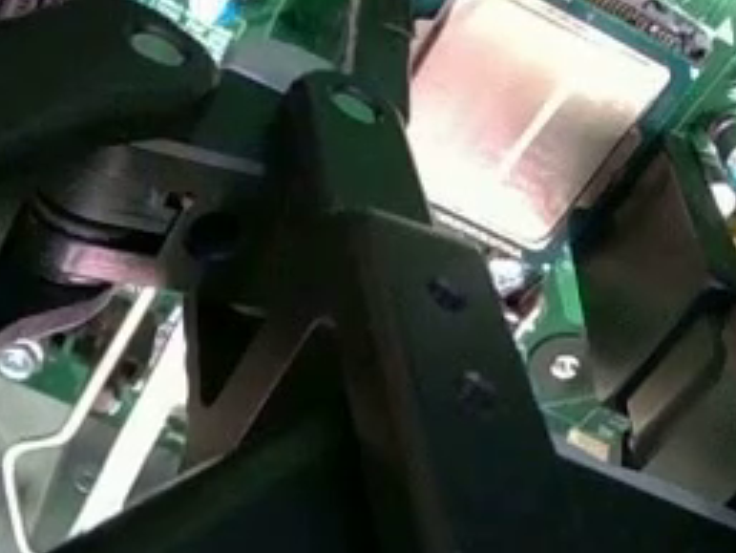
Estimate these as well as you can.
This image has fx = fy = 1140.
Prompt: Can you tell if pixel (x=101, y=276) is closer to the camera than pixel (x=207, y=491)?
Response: No.

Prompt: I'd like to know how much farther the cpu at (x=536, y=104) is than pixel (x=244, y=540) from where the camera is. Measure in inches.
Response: 2.9 in.

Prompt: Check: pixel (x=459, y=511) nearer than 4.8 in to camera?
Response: Yes.

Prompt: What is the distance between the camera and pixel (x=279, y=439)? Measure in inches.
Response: 3.2 in.

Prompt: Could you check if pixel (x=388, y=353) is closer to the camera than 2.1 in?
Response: No.

